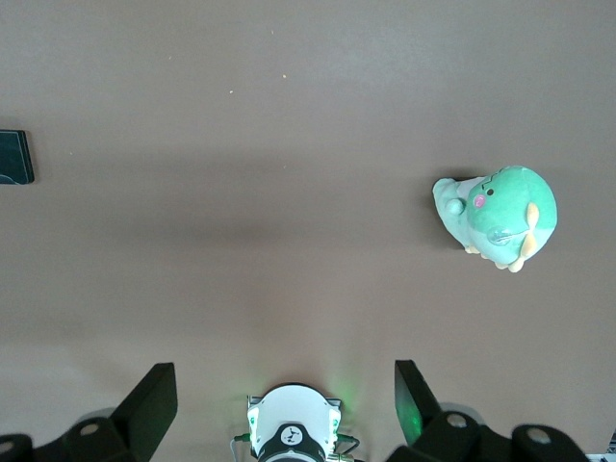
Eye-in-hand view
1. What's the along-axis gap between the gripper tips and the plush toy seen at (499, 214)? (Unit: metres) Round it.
roughly 0.28 metres
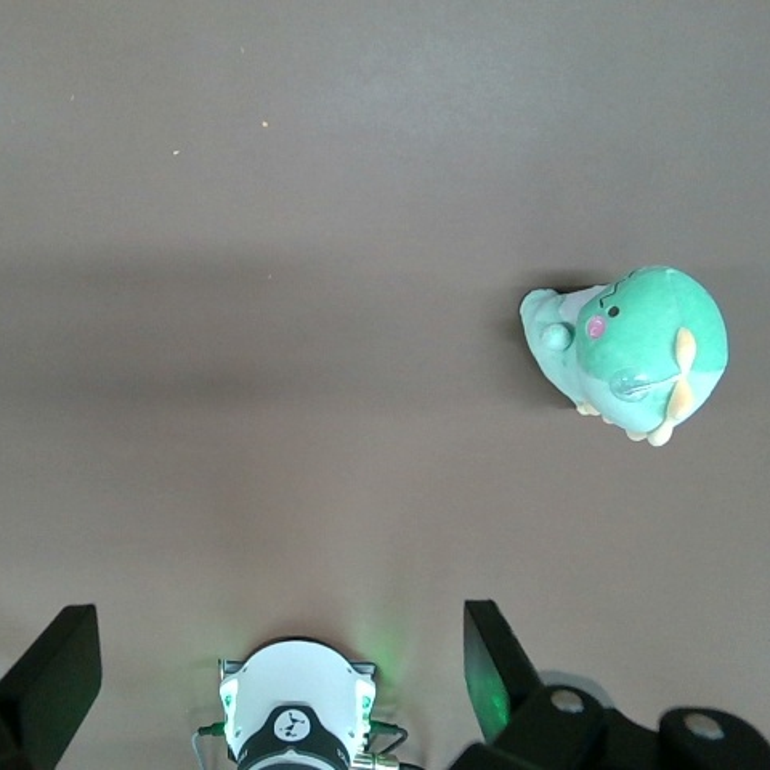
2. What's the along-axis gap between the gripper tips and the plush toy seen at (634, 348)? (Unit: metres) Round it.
roughly 0.28 metres
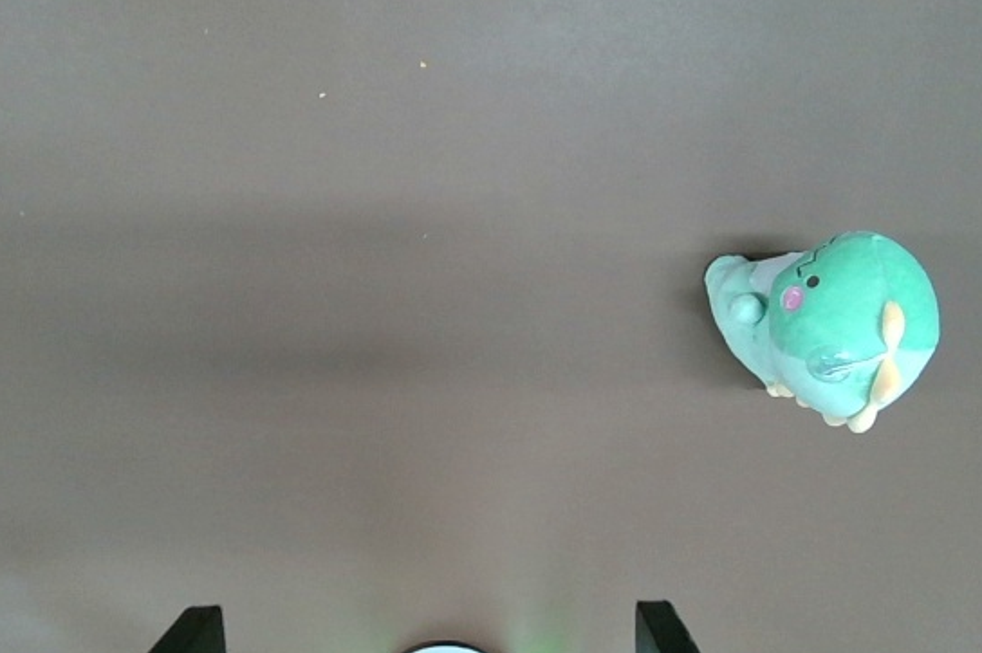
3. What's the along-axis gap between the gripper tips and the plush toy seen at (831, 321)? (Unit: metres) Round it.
roughly 0.28 metres
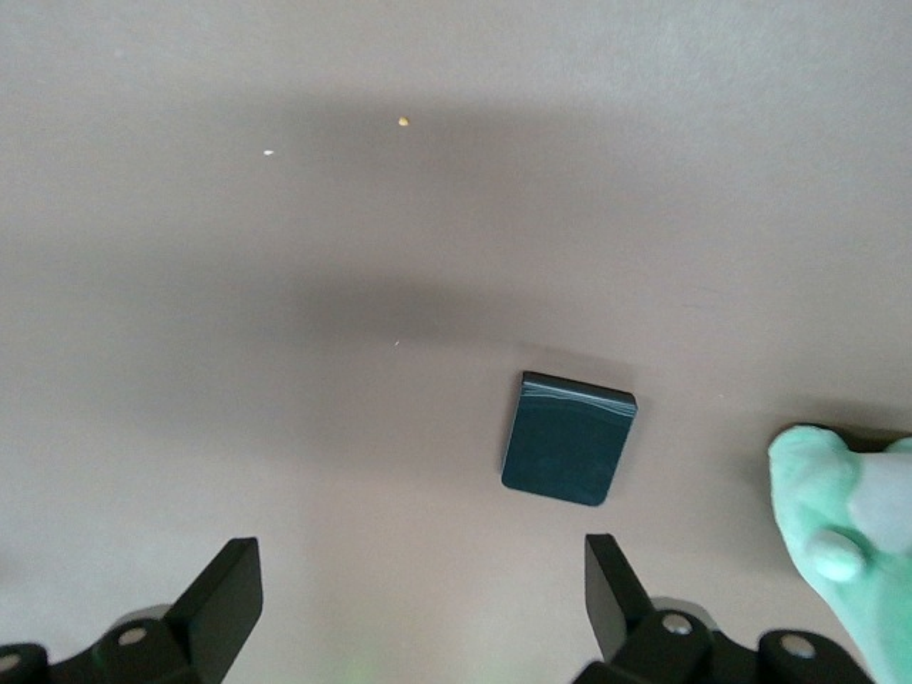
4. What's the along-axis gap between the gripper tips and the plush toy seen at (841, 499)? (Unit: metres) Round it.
roughly 0.11 metres
